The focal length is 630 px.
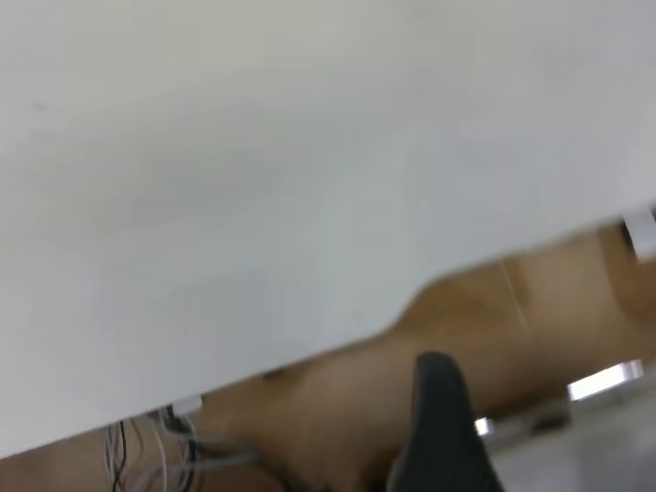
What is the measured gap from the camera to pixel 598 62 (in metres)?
0.491

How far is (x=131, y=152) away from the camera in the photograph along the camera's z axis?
45.8cm

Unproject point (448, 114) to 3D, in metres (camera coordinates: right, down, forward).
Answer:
(0.086, -0.105, 0.476)

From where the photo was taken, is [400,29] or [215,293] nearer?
[215,293]

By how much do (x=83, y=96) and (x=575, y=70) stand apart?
371 mm

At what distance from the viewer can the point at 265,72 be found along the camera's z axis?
47.5cm

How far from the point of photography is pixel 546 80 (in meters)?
0.485

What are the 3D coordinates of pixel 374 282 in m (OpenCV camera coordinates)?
(0.029, 0.021, 0.450)

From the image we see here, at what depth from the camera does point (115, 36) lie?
0.473 meters

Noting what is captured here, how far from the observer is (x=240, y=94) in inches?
18.53

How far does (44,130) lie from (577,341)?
962mm

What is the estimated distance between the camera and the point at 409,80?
0.480 meters

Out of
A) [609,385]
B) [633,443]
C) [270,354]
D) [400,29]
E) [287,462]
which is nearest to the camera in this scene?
[270,354]

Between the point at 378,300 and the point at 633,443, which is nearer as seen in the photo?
the point at 378,300

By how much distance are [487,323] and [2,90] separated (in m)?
0.882

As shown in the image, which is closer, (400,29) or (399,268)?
(399,268)

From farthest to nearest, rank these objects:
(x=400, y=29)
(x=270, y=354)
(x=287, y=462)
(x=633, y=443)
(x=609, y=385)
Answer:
(x=287, y=462) > (x=609, y=385) > (x=633, y=443) > (x=400, y=29) > (x=270, y=354)

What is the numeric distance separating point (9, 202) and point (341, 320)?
0.816 feet

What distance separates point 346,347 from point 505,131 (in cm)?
20.2

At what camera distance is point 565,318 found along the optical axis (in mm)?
1144

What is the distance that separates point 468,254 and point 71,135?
301mm

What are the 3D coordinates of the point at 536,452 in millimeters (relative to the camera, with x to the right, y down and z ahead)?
(223, 221, 702)

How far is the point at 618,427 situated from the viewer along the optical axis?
71.0 centimetres
